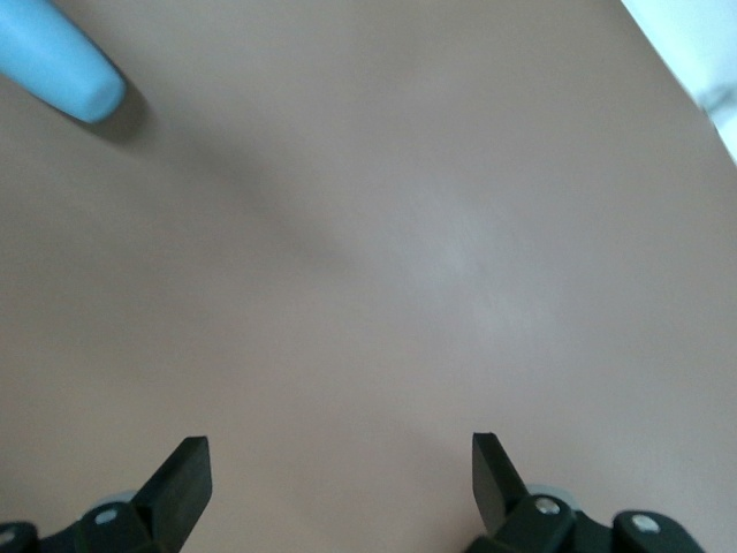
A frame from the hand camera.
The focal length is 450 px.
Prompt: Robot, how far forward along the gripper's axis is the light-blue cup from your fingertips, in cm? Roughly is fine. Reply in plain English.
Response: Along the gripper's pointing direction, the light-blue cup lies ahead of the fingertips by 24 cm.

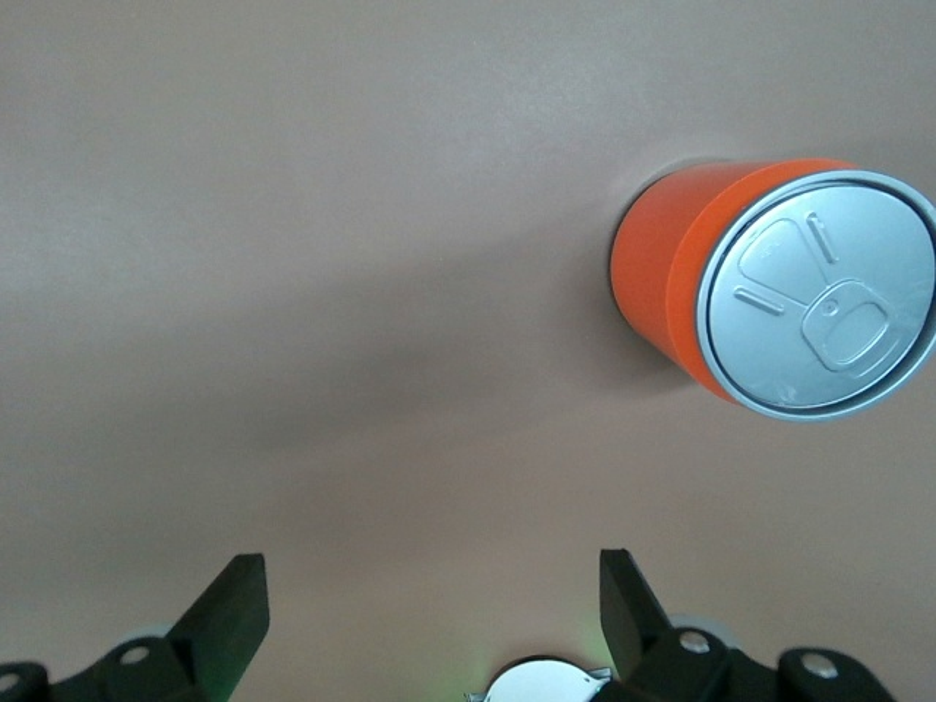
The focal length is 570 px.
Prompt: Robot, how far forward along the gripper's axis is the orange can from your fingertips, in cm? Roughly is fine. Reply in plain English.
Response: Along the gripper's pointing direction, the orange can lies ahead of the fingertips by 20 cm.

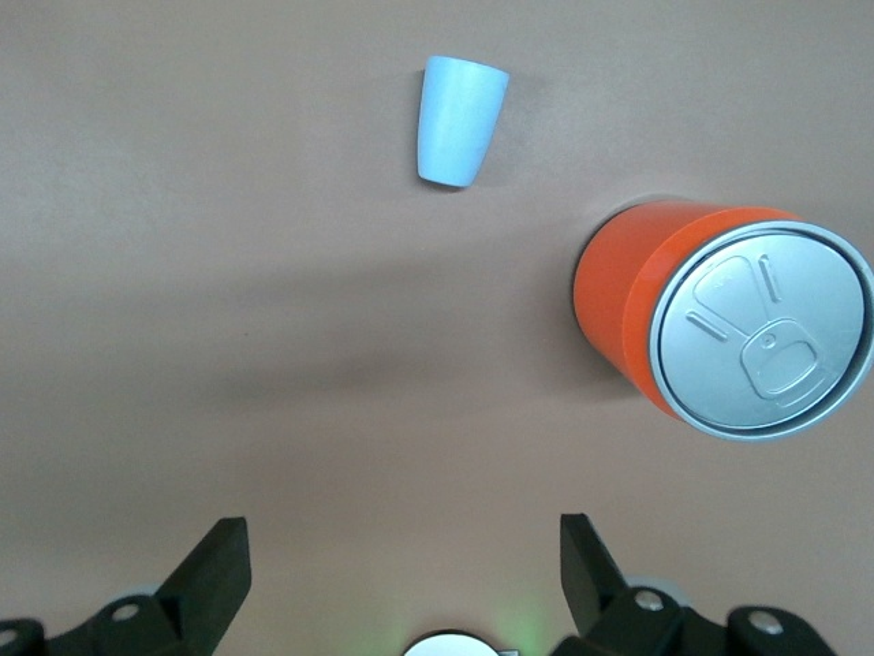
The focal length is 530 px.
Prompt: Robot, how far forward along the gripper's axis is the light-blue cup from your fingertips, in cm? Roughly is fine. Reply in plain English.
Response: Along the gripper's pointing direction, the light-blue cup lies ahead of the fingertips by 34 cm.

